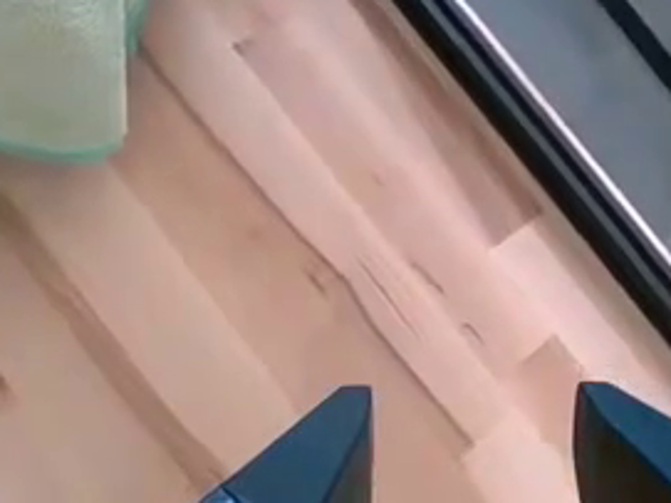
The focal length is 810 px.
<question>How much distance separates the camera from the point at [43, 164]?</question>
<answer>Depth: 380 mm.</answer>
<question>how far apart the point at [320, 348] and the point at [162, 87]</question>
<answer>My estimate is 150 mm.</answer>
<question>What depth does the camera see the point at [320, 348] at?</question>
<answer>The point at [320, 348] sits about 377 mm away.</answer>
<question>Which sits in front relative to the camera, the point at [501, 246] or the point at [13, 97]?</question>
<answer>the point at [13, 97]</answer>
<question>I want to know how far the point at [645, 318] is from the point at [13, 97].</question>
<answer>Roughly 323 mm.</answer>
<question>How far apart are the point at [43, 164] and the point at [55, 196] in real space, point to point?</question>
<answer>Straight line: 17 mm.</answer>
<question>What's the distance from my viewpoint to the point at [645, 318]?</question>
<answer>Looks like 427 mm.</answer>
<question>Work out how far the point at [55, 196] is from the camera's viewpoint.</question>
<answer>I'd estimate 375 mm.</answer>
